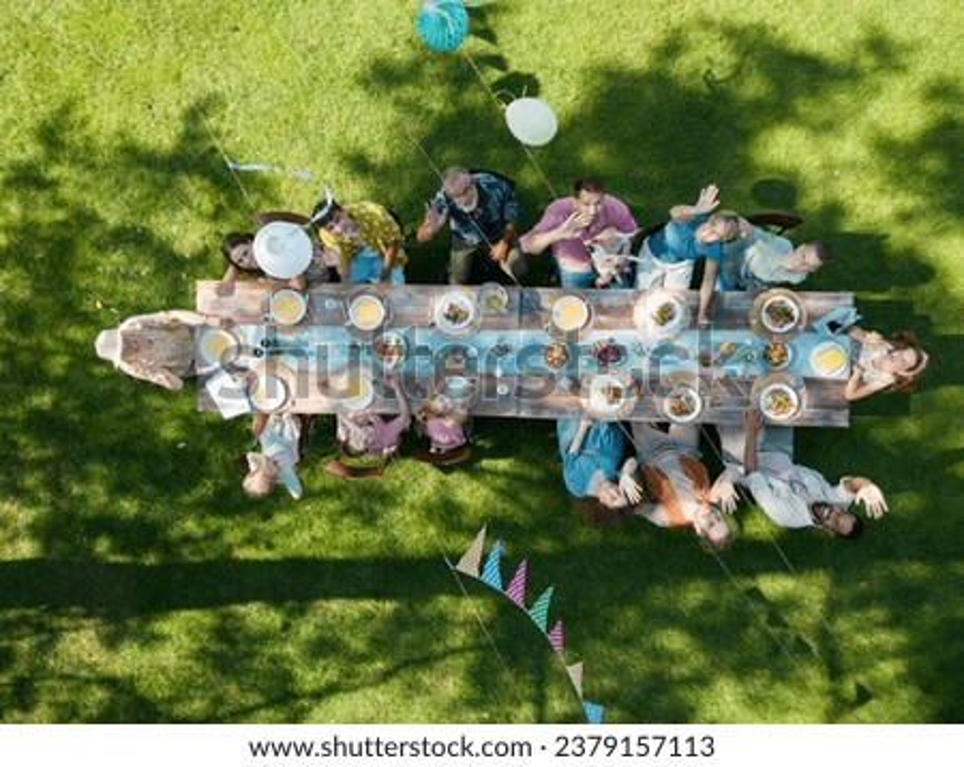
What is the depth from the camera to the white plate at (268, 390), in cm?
556.6
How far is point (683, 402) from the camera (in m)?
5.406
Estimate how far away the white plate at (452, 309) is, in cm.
549.2
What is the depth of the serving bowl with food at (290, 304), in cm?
553.9
